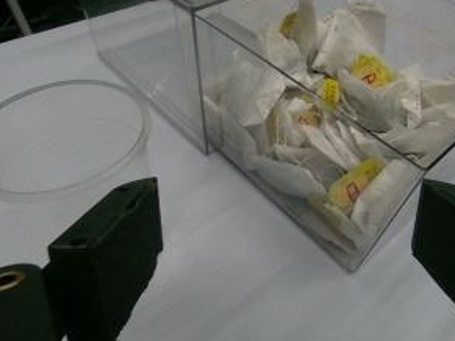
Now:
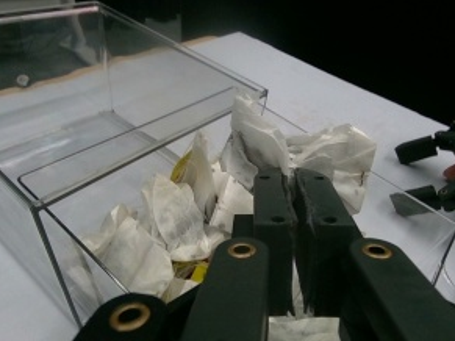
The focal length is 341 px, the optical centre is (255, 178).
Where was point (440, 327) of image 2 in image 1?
on the gripper
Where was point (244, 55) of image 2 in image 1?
out of view
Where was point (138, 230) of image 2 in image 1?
[254, 67]
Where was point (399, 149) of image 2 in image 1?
out of view
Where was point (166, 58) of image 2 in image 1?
out of view
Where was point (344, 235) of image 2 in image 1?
on the gripper
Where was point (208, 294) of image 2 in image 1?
on the gripper
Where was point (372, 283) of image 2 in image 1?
on the gripper
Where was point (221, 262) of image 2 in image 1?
on the gripper
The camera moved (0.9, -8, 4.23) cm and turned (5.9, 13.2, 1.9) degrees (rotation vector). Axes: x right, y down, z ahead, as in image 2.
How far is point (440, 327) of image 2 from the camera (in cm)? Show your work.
In image 1: it moves with the camera, so can't triangulate
Depth ≈ 5.1 cm
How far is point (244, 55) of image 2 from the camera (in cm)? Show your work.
In image 1: out of view, so can't triangulate
Depth ≈ 53.5 cm
